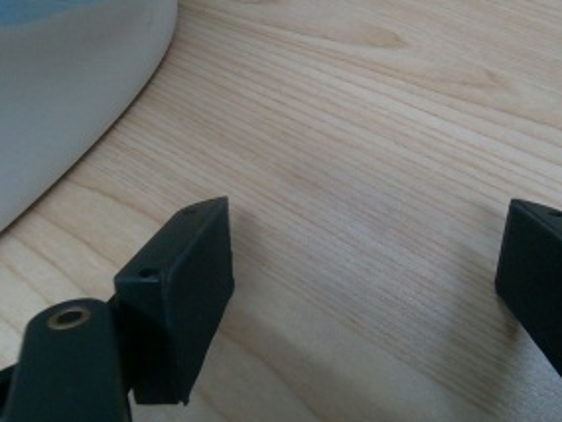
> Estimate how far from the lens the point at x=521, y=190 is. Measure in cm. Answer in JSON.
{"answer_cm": 11.3}
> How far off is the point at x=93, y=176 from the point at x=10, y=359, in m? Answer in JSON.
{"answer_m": 0.051}
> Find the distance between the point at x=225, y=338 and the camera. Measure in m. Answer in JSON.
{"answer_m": 0.102}
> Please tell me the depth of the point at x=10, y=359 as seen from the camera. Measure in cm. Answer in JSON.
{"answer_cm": 10.5}
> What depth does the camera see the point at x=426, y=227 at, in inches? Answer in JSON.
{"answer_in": 4.4}
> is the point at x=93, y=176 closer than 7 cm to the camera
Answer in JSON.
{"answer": false}
